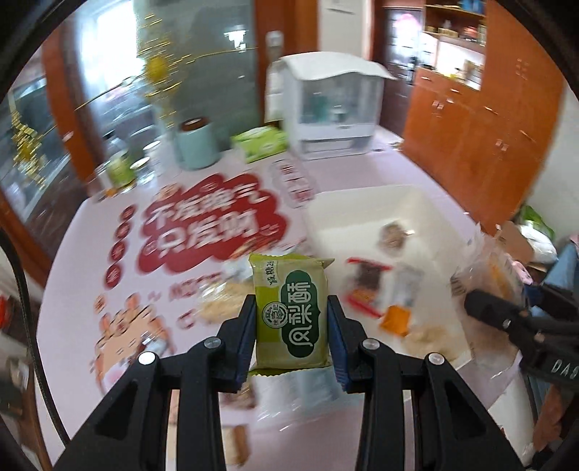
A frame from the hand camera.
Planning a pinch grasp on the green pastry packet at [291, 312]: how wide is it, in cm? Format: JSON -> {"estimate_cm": 3.5}
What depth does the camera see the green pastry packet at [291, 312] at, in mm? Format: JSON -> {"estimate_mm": 106}
